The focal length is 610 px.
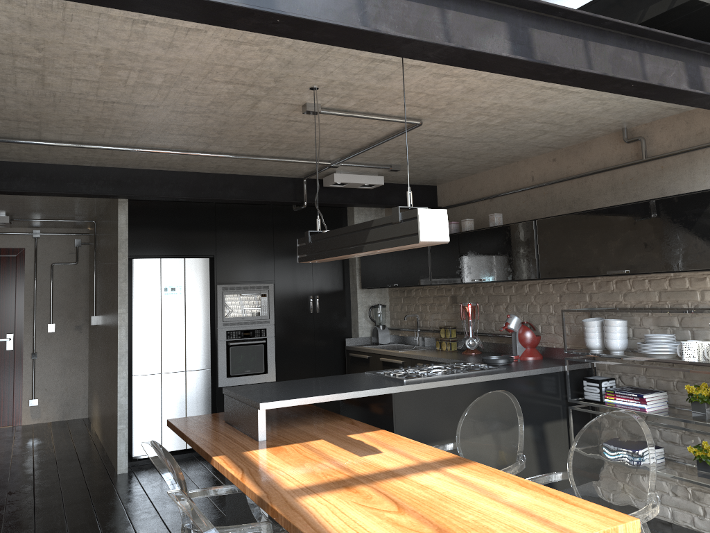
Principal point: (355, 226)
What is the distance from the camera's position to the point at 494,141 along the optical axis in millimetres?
4274

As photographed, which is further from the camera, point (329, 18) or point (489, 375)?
point (489, 375)

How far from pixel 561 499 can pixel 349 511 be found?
733 mm

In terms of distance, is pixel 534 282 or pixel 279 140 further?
pixel 534 282

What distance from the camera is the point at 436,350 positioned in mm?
5525

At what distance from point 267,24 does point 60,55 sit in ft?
3.88

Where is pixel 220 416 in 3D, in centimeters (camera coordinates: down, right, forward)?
(119, -84, 384)

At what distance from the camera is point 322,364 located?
21.1 feet

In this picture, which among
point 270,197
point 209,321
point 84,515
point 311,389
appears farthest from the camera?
point 209,321

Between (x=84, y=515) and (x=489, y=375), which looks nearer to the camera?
(x=489, y=375)

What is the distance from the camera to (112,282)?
583cm

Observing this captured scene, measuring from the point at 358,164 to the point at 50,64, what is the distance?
254 cm

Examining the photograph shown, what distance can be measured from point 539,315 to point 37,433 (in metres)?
5.90

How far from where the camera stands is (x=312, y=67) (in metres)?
2.75

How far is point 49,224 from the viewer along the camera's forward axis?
7.69 metres

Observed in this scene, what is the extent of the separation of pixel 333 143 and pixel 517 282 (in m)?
1.96

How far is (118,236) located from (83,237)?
312cm

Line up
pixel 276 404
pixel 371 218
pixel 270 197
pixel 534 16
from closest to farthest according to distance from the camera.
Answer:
1. pixel 534 16
2. pixel 276 404
3. pixel 270 197
4. pixel 371 218

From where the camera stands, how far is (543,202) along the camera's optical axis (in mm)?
4720

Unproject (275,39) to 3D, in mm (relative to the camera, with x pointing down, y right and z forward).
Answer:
(-740, -315, 2435)

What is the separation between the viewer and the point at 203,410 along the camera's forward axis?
5.82 meters

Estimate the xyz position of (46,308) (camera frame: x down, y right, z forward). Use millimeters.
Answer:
(1057, -3991, 7927)

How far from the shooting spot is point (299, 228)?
6493mm
